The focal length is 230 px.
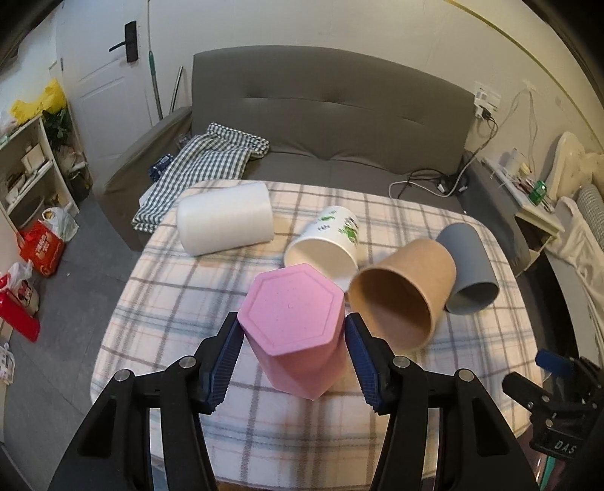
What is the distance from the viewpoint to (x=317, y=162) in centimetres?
82.0

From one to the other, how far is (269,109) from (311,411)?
3.007ft

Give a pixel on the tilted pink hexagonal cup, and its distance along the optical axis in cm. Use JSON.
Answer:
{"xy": [298, 329], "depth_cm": 9.6}

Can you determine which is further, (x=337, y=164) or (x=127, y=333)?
(x=337, y=164)

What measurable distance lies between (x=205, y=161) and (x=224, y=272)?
1.917 ft

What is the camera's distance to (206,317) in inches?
8.48

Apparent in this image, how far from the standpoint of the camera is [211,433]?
0.476ft

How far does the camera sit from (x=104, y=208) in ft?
1.79

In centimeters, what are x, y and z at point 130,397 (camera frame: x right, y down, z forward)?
(-5.2, 4.5, 5.1)

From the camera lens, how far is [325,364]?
0.11 meters

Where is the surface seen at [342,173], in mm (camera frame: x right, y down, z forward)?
(175, -303, 777)

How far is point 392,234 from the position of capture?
308 millimetres

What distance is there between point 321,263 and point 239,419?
0.16 m

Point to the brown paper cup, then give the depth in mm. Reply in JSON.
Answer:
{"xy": [402, 293], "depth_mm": 243}

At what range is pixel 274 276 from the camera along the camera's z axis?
11.6 centimetres

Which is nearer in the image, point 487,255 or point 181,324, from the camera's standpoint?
point 181,324

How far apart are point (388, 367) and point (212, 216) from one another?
207 mm

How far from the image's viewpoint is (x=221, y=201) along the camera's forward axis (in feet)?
0.74

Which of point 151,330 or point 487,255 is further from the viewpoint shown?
point 487,255
